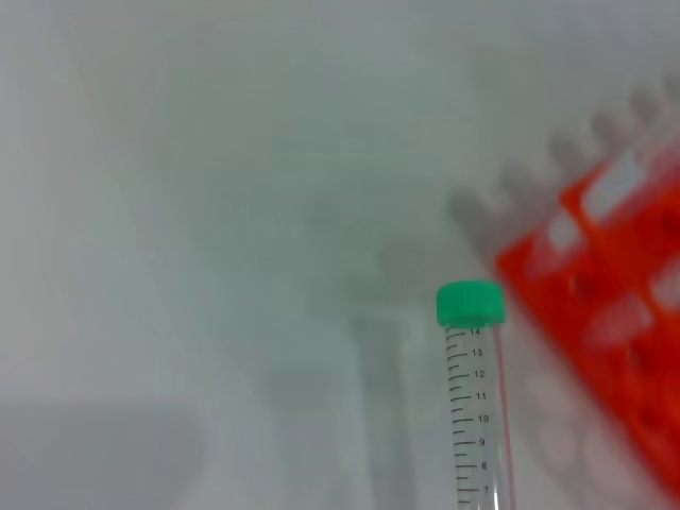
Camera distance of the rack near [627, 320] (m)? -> It's roughly 0.24 m from the lens.
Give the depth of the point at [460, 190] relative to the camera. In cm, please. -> Roughly 30 cm.
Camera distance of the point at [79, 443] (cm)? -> About 20 cm.
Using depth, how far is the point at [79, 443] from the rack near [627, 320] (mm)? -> They're about 192 mm apart.
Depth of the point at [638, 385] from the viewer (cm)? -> About 26 cm.
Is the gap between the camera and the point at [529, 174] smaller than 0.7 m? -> Yes
